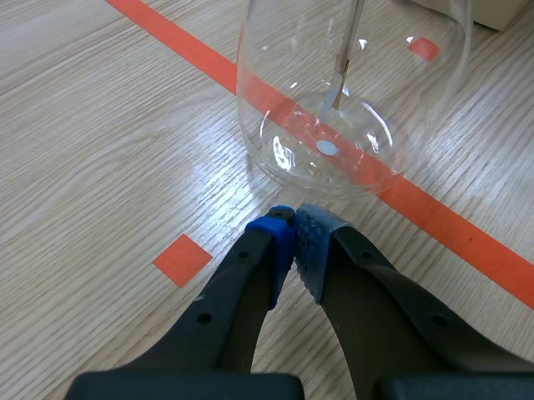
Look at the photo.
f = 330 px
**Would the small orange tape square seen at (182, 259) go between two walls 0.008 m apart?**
No.

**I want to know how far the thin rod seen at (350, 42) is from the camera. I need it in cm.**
13.0 cm.

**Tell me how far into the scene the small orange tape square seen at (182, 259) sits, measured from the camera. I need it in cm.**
15.2 cm.

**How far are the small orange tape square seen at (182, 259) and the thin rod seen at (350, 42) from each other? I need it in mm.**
118 mm.

